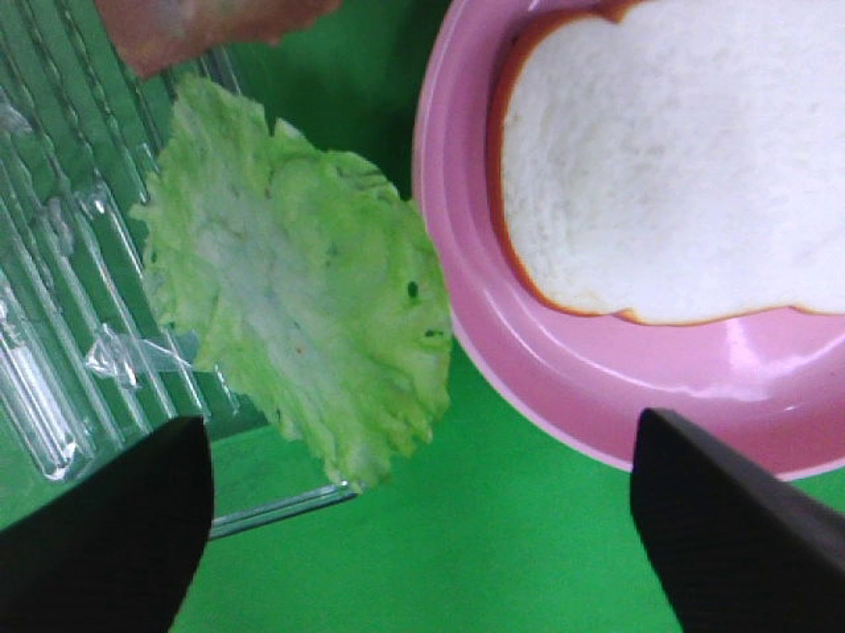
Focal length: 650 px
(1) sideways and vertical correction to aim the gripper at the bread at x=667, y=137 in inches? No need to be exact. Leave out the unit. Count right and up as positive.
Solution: [3, 2]
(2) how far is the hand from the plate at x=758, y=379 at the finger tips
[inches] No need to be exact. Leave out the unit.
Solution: 6
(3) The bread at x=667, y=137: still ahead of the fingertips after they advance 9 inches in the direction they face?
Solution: No
